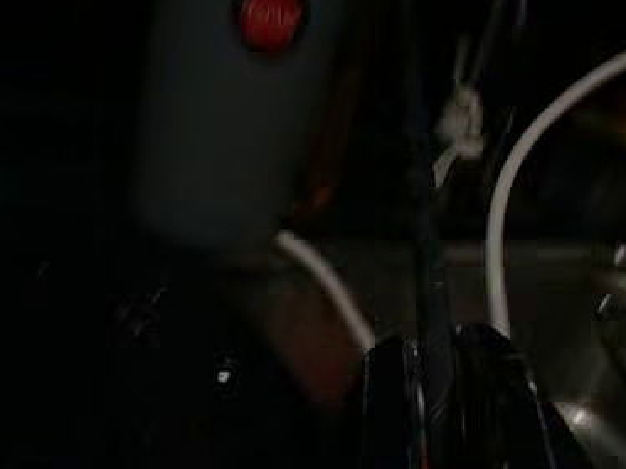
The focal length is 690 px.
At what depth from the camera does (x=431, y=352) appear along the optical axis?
0.337 feet

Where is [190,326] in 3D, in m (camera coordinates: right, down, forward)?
(-0.063, 0.048, 0.368)

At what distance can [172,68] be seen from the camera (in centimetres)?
39.1

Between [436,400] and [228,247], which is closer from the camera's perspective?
[436,400]

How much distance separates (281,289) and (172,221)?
0.093 metres

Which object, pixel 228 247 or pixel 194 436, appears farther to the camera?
pixel 228 247

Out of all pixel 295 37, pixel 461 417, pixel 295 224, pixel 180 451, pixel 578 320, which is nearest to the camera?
pixel 461 417

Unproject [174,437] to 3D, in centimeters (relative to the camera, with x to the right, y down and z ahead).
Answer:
(-5.6, 8.3, 28.9)

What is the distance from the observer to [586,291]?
690 mm

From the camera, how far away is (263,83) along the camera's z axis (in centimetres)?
39.5

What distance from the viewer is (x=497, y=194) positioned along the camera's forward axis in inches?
17.37

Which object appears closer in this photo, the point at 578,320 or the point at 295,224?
the point at 295,224

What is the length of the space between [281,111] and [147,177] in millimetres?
89

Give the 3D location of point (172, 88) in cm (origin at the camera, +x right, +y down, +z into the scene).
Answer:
(-7.9, -8.3, 39.4)

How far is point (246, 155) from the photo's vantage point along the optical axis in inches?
16.14

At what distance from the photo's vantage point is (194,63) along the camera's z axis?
386 millimetres

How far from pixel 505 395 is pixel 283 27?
0.329 metres

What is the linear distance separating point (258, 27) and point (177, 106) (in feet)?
0.213

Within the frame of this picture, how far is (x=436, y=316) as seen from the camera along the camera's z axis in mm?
112

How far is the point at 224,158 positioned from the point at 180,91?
45mm

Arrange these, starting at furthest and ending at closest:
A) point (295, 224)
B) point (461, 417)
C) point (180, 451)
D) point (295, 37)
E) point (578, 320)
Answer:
point (578, 320) → point (295, 224) → point (295, 37) → point (180, 451) → point (461, 417)

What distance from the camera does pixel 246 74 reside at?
39.0 cm

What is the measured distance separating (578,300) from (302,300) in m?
0.351
